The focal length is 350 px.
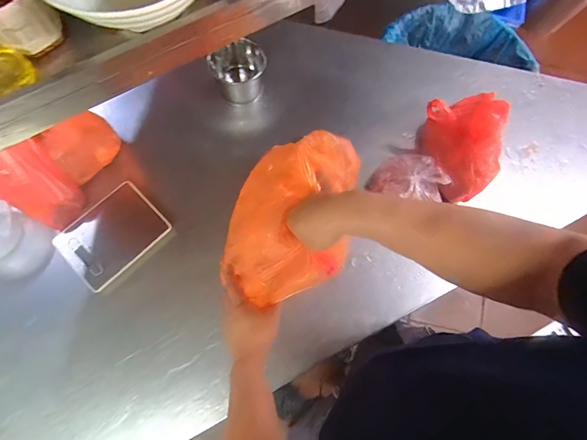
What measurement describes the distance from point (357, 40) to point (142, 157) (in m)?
0.60

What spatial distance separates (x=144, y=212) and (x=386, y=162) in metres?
0.50

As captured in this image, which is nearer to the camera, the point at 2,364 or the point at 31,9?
the point at 31,9

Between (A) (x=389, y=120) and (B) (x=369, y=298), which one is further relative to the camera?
(A) (x=389, y=120)

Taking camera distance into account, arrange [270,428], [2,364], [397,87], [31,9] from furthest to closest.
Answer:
1. [397,87]
2. [2,364]
3. [270,428]
4. [31,9]

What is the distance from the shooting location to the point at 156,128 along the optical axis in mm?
787

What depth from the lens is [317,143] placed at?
0.52m

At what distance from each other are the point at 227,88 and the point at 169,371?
0.60 m

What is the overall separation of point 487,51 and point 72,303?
150.2 centimetres

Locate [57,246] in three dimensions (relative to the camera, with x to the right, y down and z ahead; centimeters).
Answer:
(-45.0, 5.1, 67.0)

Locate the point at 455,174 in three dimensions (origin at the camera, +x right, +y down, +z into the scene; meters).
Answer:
(0.324, -0.090, 0.700)

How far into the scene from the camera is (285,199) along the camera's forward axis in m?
0.50

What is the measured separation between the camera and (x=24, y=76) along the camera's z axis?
357mm

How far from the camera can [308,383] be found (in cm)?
137.7

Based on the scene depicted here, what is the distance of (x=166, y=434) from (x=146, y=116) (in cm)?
63.5

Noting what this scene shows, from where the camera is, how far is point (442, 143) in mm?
710

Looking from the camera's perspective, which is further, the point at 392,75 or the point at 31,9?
the point at 392,75

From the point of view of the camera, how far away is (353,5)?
1344 millimetres

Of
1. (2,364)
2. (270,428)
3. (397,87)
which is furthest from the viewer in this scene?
(397,87)

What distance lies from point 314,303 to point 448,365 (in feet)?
1.22

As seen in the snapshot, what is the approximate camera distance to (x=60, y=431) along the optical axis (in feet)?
1.98

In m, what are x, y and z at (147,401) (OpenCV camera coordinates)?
(-0.256, 0.319, 0.617)

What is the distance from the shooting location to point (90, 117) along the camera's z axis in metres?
0.65
